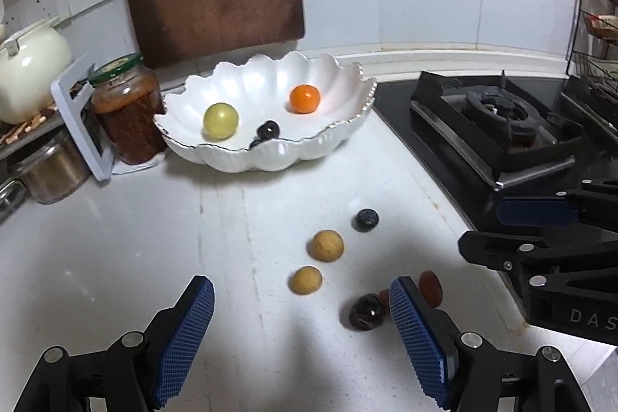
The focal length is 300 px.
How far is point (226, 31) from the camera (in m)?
0.397
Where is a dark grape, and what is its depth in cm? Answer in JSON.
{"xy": [268, 130], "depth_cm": 35.6}
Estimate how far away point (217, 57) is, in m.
0.448
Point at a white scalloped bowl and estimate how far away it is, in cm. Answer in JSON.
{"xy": [353, 119], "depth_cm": 29.7}
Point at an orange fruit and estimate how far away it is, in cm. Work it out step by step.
Location: (306, 99)
Opposite edges: (289, 99), (321, 99)
Apparent size = 321 - 289 = 32 px
Physical size ≈ 4.4 cm
Distance from the camera = focal length · physical size / apparent size = 300 · 4.4 / 32 = 41.2 cm
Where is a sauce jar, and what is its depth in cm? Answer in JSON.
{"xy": [126, 107], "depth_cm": 31.8}
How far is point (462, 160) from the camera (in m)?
0.324
